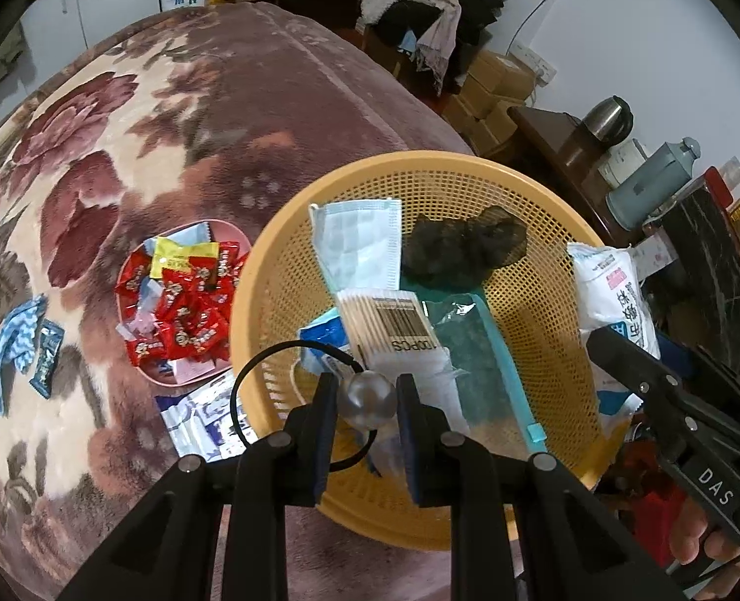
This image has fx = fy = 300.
Between the basket @ column 544, row 293 and the blanket @ column 150, row 126, the nearer to the camera turns out to be the basket.
Checking the point at column 317, row 74 against the point at column 487, row 90, the farther from the camera turns out to be the point at column 487, row 90.
Relative to the camera, the point at column 358, row 212 sits at a depth of 23 centimeters.
The distance from the camera to the point at column 480, row 58 comes out to 93 centimeters.
The Euclidean distance from the blanket @ column 150, row 126 to the basket @ column 544, row 293 measures 56 centimeters.
Looking at the point at column 522, row 231 and the point at column 383, row 482, what sits nearer the lens is the point at column 383, row 482.
